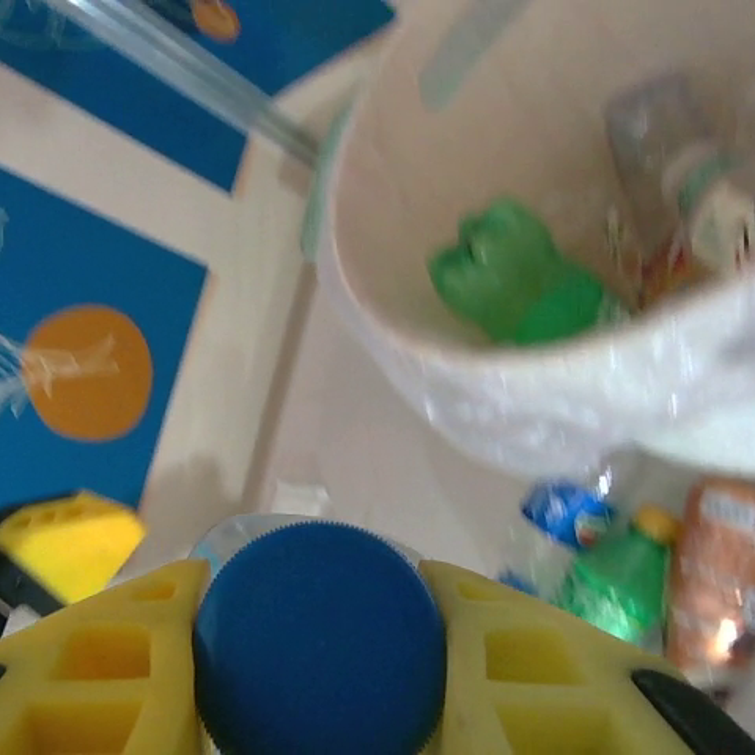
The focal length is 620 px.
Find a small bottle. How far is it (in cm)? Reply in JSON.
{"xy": [614, 585], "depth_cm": 39.9}
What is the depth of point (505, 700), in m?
0.063
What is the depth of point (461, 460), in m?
0.581
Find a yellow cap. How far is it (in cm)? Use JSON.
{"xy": [651, 519], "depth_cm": 39.9}
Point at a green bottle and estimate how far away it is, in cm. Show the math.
Pixel: (505, 279)
Opposite edges: (484, 327), (559, 253)
Apparent span = √((559 − 484)² + (327 − 253)²) = 105 px
Real span ≈ 5.5 cm
Depth = focal length × real span ÷ apparent span = 620 × 5.5 ÷ 105 = 32.5 cm
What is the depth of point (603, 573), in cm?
40.6
